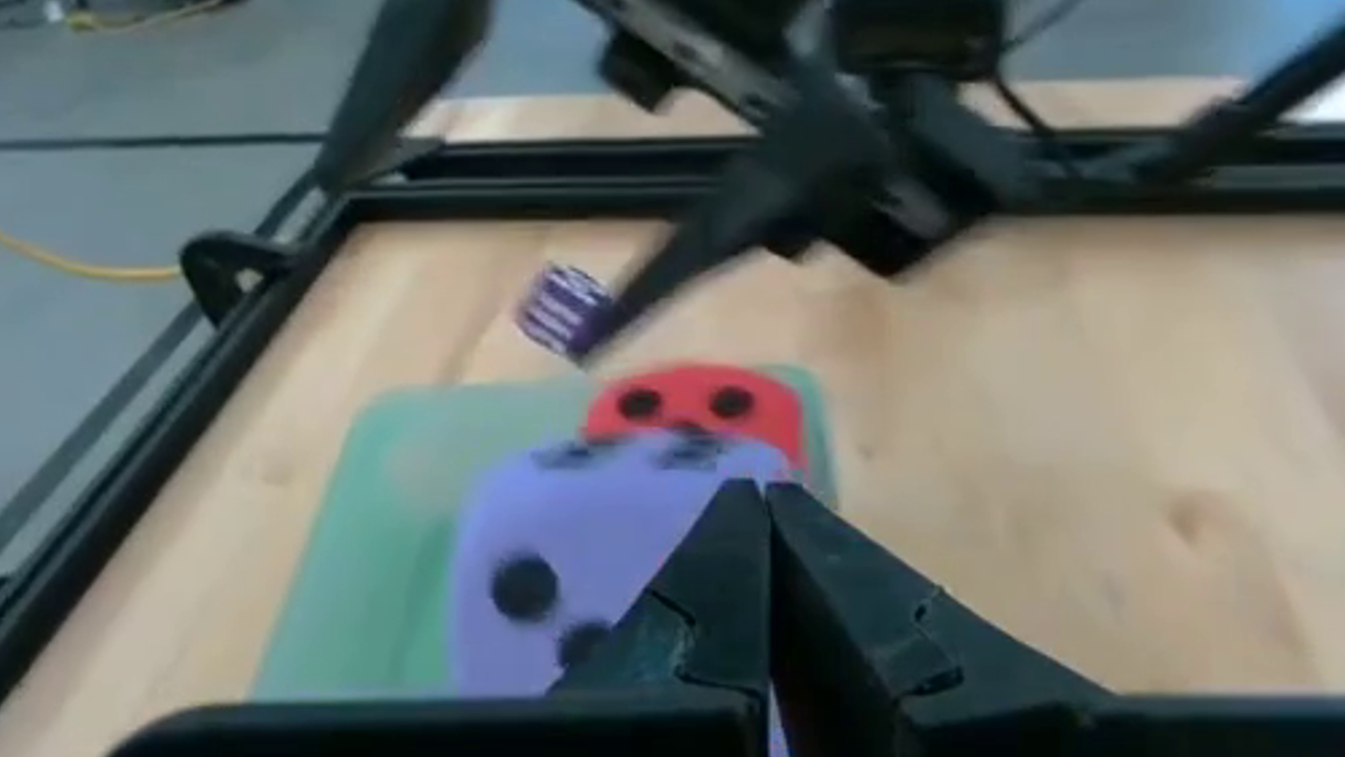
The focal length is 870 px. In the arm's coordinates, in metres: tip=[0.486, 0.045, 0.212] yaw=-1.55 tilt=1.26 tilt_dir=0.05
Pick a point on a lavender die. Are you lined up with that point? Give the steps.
Lavender die: pixel (551, 551)
Going straight down, the gripper lands: below the image
Offset right in the image ≈ -0.046 m
Offset up in the image ≈ 0.052 m
Image right, in the arm's axes = (cos(yaw), sin(yaw)) = (cos(-1.55), sin(-1.55)) = (0.021, -1.000)
Image up, in the arm's axes = (-sin(yaw), cos(yaw)) = (1.000, 0.021)
Move = offset right · image right + offset up · image up = -0.046 · (0.021, -1.000) + 0.052 · (1.000, 0.021) = (0.051, 0.047) m
New position = tip + move = (0.486, 0.045) + (0.051, 0.047) = (0.537, 0.092) m
Distance to move = √(0.051² + 0.047²) = 0.069 m
Lined up (within 0.02 m)? 0.069 ≥ 0.02, so no
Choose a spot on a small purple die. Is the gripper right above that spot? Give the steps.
Small purple die: pixel (559, 307)
Going straight down, the gripper lands: below the image
Offset right in the image ≈ -0.038 m
Offset up in the image ≈ 0.079 m
Image right, in the arm's axes = (cos(yaw), sin(yaw)) = (cos(-1.55), sin(-1.55)) = (0.021, -1.000)
Image up, in the arm's axes = (-sin(yaw), cos(yaw)) = (1.000, 0.021)
Move = offset right · image right + offset up · image up = -0.038 · (0.021, -1.000) + 0.079 · (1.000, 0.021) = (0.078, 0.040) m
New position = tip + move = (0.486, 0.045) + (0.078, 0.040) = (0.564, 0.085) m
Distance to move = √(0.078² + 0.040²) = 0.088 m
Lined up (within 0.02 m)? 0.088 ≥ 0.02, so no
